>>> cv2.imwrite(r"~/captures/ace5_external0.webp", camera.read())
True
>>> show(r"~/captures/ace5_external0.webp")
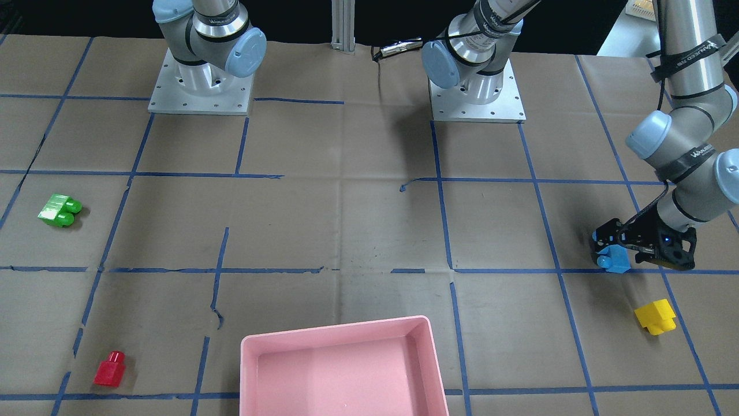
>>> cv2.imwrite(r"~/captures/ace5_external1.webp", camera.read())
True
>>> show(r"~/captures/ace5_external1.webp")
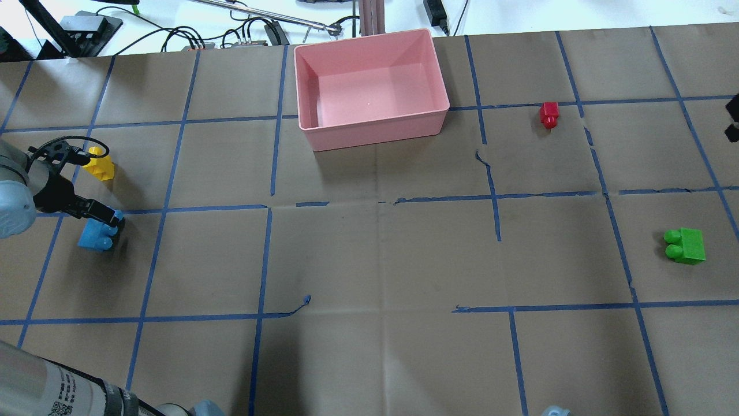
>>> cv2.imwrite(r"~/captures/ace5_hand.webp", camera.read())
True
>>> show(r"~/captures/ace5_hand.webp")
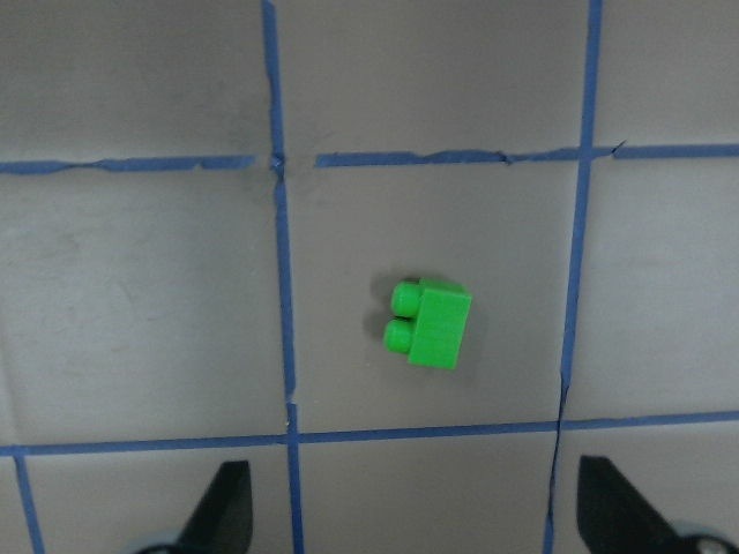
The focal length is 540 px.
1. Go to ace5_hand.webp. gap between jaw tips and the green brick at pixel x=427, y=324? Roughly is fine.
26 cm
